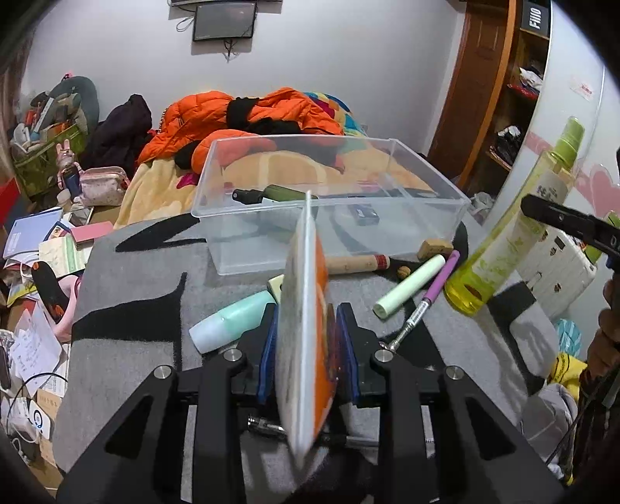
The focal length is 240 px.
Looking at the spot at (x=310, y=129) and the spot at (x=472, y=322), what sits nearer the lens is the spot at (x=472, y=322).
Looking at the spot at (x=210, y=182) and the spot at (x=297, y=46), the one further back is the spot at (x=297, y=46).
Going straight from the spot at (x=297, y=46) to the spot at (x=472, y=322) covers 185.8 centimetres.
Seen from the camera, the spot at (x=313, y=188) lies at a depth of 32.2 centimetres.
